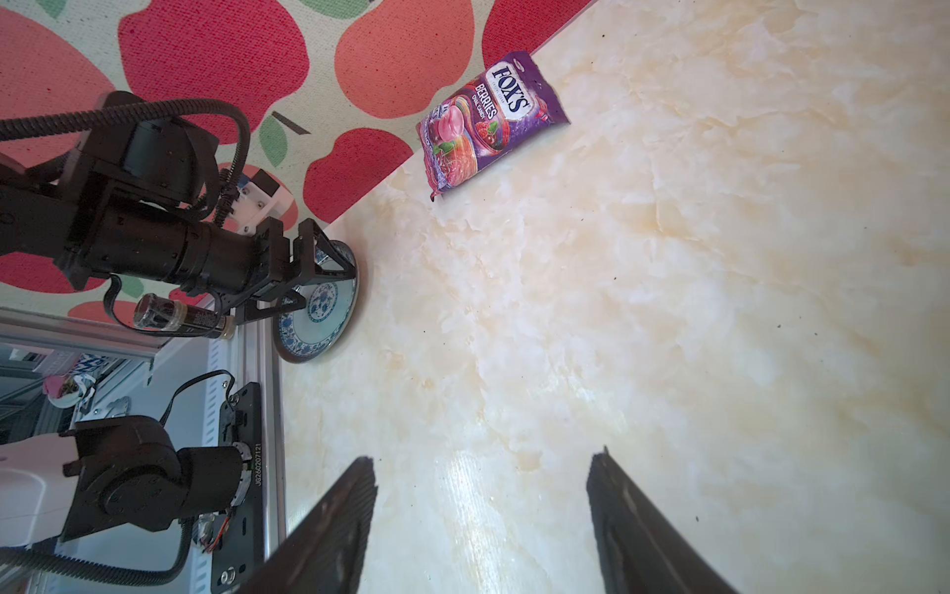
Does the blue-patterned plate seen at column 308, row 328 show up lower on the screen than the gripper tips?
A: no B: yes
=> A: no
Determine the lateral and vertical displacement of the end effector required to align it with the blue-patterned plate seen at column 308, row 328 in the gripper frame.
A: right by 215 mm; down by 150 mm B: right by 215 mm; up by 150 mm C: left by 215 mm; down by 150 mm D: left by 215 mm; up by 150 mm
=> C: left by 215 mm; down by 150 mm
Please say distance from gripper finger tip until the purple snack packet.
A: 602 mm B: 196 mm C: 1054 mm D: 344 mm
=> D: 344 mm
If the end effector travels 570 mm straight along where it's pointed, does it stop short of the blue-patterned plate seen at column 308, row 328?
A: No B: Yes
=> A: No
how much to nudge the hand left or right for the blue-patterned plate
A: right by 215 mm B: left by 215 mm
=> B: left by 215 mm
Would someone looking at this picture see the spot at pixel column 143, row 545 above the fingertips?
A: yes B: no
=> B: no
